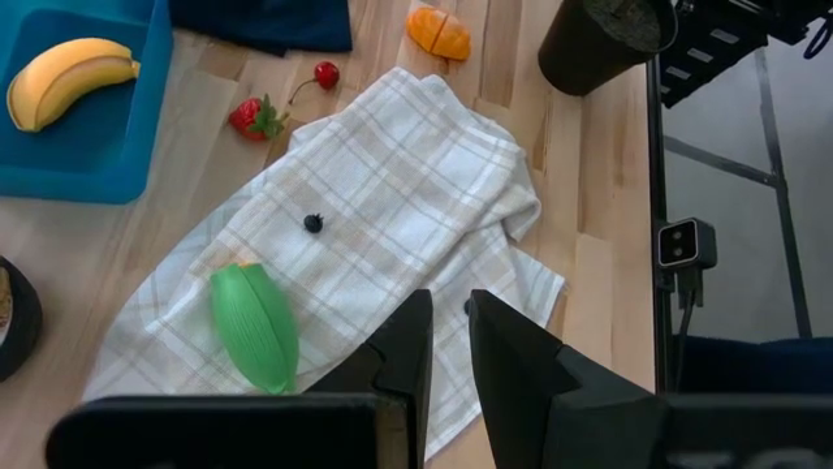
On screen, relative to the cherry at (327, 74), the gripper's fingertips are lower.
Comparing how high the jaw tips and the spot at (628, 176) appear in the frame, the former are lower.
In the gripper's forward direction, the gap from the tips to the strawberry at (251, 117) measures 26 centimeters.
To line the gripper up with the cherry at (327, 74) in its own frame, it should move 10 centimeters to the left and 6 centimeters up.
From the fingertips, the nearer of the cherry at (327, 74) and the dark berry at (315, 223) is the dark berry.
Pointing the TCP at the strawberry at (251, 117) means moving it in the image up.
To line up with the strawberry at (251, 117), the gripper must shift left.
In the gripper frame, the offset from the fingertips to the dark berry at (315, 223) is 9 centimeters to the left, 5 centimeters down and 21 centimeters forward.
